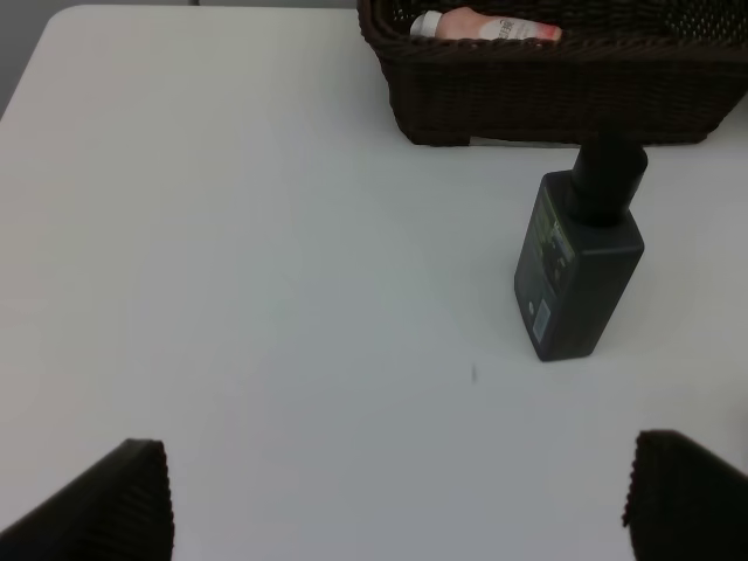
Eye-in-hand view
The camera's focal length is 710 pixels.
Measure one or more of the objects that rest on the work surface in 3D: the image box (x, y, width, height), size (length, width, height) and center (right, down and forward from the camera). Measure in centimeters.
1. black bottle: [514, 131, 133, 230], [5.8, 3.5, 14.3], [11.1, -1.4, 39.5] cm

